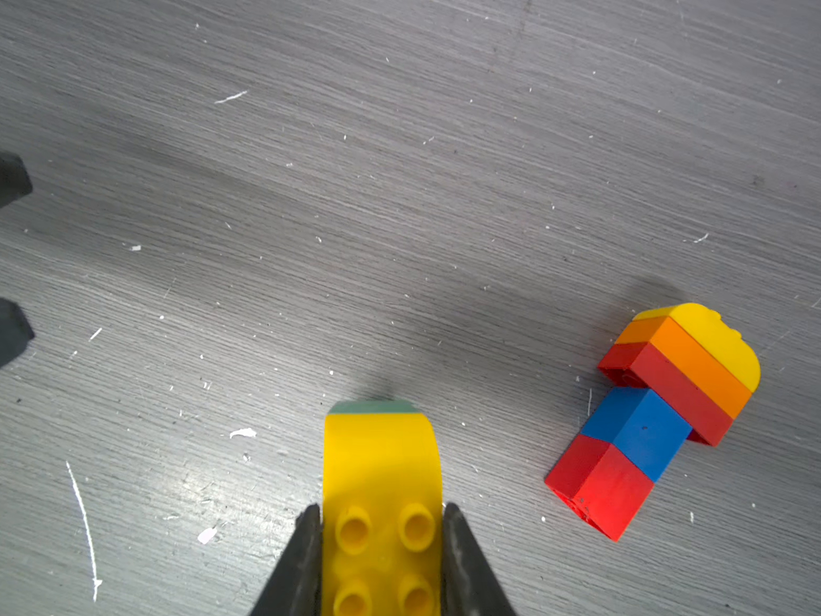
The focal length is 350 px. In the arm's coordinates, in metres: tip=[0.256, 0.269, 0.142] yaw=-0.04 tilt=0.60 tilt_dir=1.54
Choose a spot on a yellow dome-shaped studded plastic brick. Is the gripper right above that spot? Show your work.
Yellow dome-shaped studded plastic brick: at (378, 455)
Spot straight below the gripper: (389, 521)
Error right in the picture ~ -0.003 m
Error up in the picture ~ 0.016 m
Picture right, in the arm's axes = (cos(yaw), sin(yaw)) = (cos(-0.04), sin(-0.04)) = (0.999, -0.040)
Picture up, in the arm's axes = (-sin(yaw), cos(yaw)) = (0.040, 0.999)
Move = error right * picture right + error up * picture up = -0.003 * (0.999, -0.040) + 0.016 * (0.040, 0.999) = (-0.002, 0.016) m
Target = tip + move = (0.256, 0.269) + (-0.002, 0.016) = (0.254, 0.285) m
Length of the move = sqrt((-0.002)**2 + 0.016**2) = 0.016 m
Lined up (within 0.02 m)? 0.016 < 0.02, so yes
